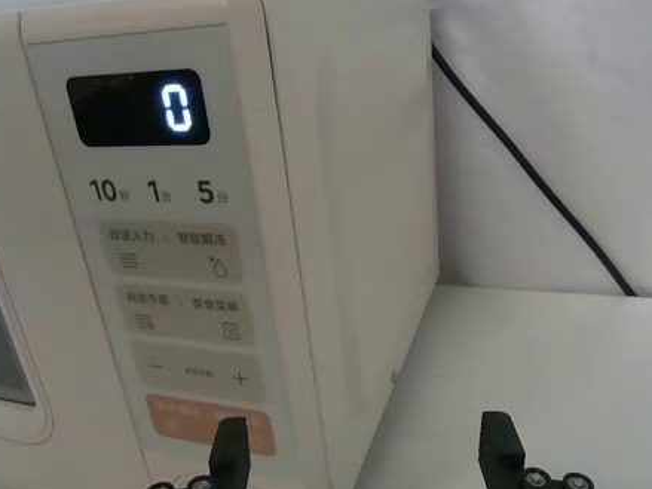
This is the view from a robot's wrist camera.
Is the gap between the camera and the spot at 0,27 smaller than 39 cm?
Yes
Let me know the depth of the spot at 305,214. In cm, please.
21.8 cm
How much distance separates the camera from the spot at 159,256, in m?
0.215 m
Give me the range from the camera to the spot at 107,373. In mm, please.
253 mm
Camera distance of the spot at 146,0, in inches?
7.0 in
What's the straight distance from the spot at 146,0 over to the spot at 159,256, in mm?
87 mm
